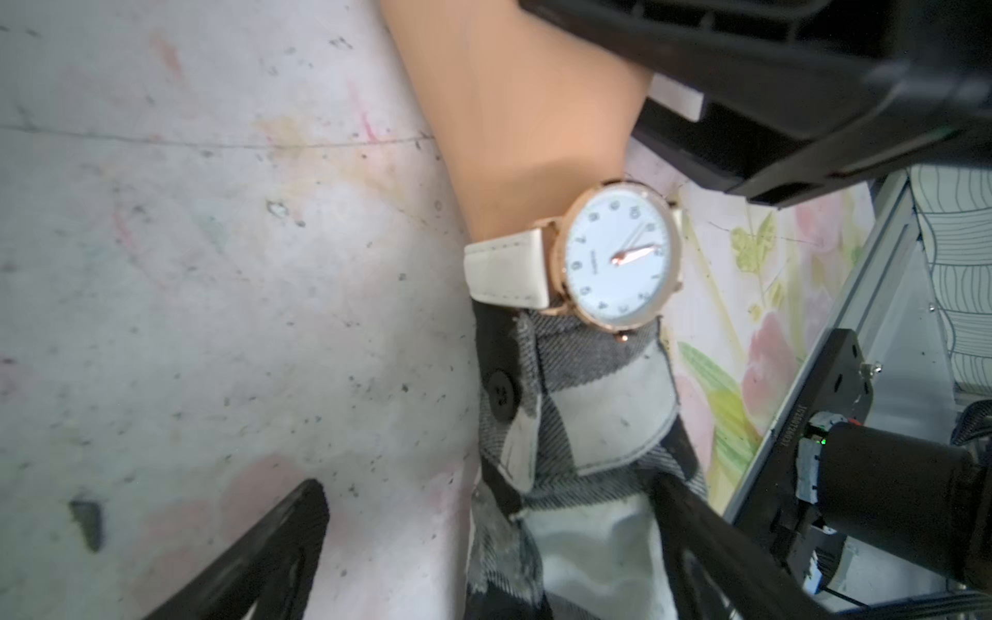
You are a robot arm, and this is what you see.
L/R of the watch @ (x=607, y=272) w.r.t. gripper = right
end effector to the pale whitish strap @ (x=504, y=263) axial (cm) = 2
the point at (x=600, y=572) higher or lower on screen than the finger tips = lower
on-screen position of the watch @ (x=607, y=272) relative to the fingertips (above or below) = above
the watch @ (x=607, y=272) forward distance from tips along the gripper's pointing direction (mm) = 13
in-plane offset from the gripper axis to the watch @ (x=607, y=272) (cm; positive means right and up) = (3, 6)
